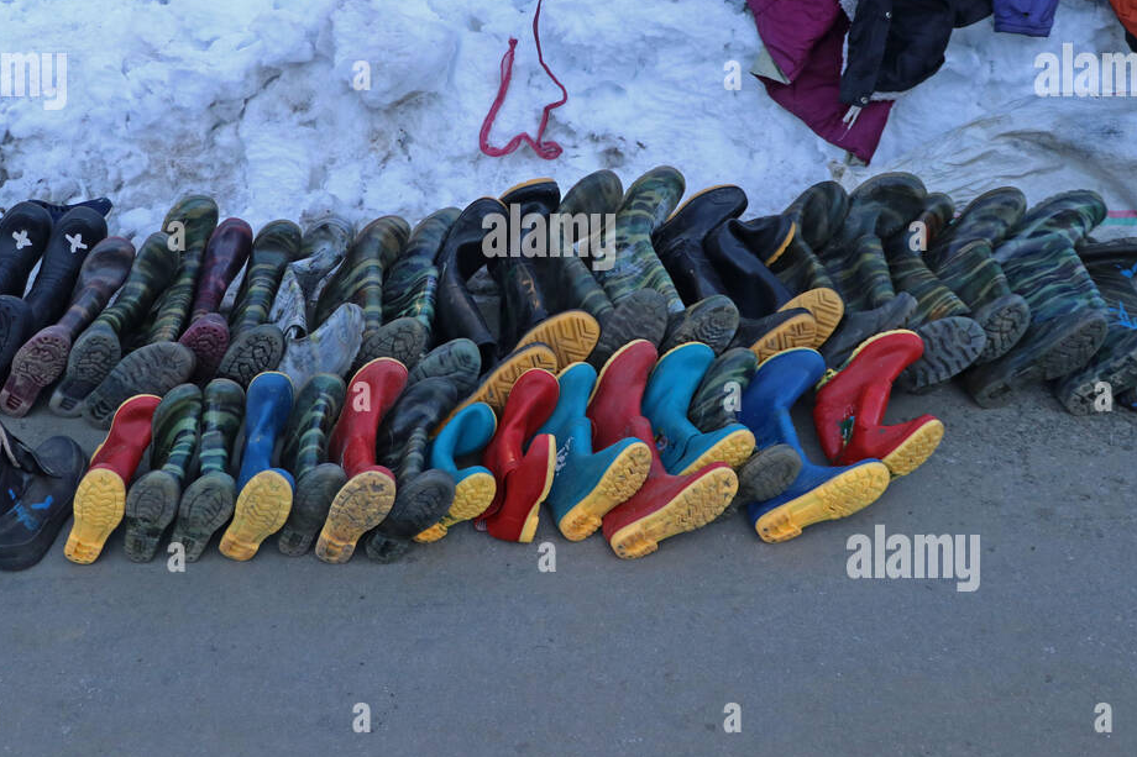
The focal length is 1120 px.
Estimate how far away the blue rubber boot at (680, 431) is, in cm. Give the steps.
Opposite edges: (675, 347), (734, 469)
Physical span: about 35.2 cm
Span in pixels = sqrt((734 - 675)^2 + (469 - 347)^2) = 136 px
Depth = focal length * physical span / span in pixels = 1120 * 35.2 / 136 = 289.9 cm
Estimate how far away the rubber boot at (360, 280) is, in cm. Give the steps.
Opposite edges: (399, 216), (363, 331)
Physical span: about 36.2 cm
Span in pixels = sqrt((399 - 363)^2 + (331 - 216)^2) = 121 px
Depth = focal length * physical span / span in pixels = 1120 * 36.2 / 121 = 335.1 cm
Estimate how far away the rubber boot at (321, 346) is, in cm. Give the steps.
Opposite edges: (278, 371), (362, 310)
Physical span: about 28.1 cm
Span in pixels = sqrt((362 - 278)^2 + (371 - 310)^2) = 104 px
Depth = focal length * physical span / span in pixels = 1120 * 28.1 / 104 = 302.6 cm
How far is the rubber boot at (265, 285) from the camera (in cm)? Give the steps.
Opposite edges: (284, 219), (231, 339)
Physical span: about 39.5 cm
Span in pixels = sqrt((284 - 231)^2 + (339 - 219)^2) = 131 px
Depth = focal length * physical span / span in pixels = 1120 * 39.5 / 131 = 337.7 cm
